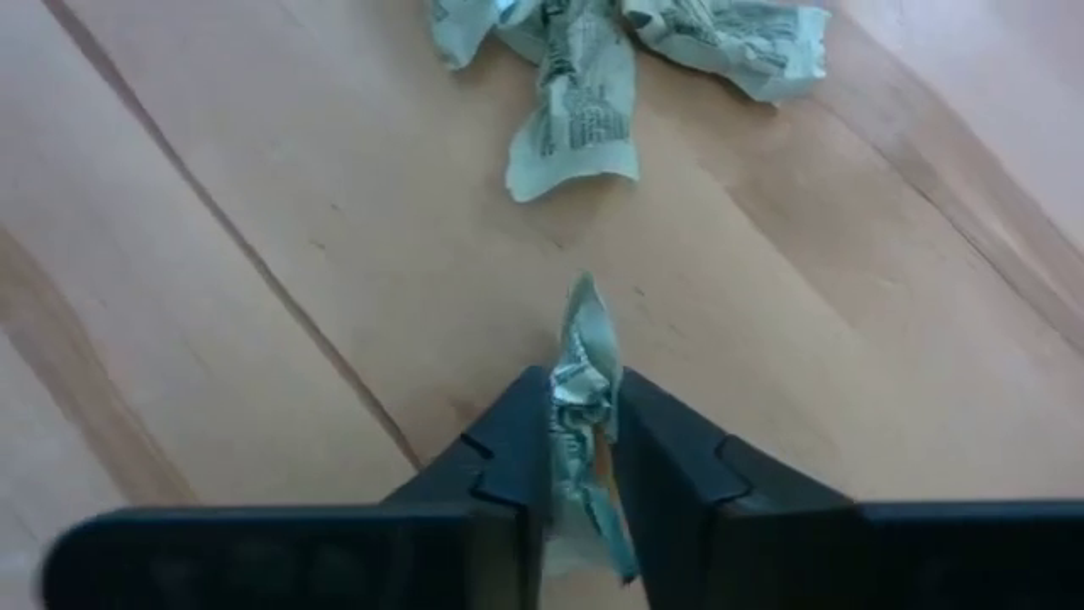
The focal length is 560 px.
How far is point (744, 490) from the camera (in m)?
0.063
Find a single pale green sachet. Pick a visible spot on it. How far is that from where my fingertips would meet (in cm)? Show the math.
Where the fingertips would meet: pixel (591, 397), depth ~ 10.9 cm
Single pale green sachet: pixel (585, 382), depth ~ 10.0 cm
Ahead = object depth - fingertip depth = 10.0 - 10.9 = -0.9 cm
Right of the fingertips ~ -0.2 cm
Down from the fingertips ~ -0.4 cm
Distance = sqrt(ahead**2 + right**2 + down**2) = sqrt((-0.9)**2 + (-0.2)**2 + (-0.4)**2) = 1.0 cm
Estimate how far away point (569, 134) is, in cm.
11.3
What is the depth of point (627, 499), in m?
0.095
